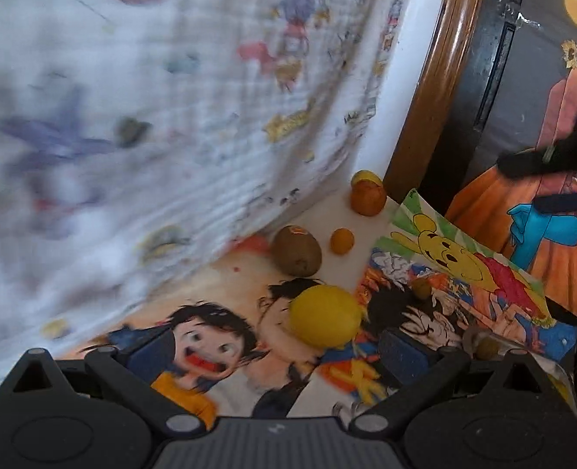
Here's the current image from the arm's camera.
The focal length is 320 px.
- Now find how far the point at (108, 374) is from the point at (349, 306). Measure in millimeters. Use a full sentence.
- The distance separating the point at (349, 306) and the point at (108, 374) is roughly 213 mm.
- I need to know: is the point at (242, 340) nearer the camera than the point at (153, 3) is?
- no
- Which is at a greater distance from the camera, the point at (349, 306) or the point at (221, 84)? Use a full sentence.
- Given the point at (349, 306) and the point at (221, 84), the farther one from the lens is the point at (349, 306).
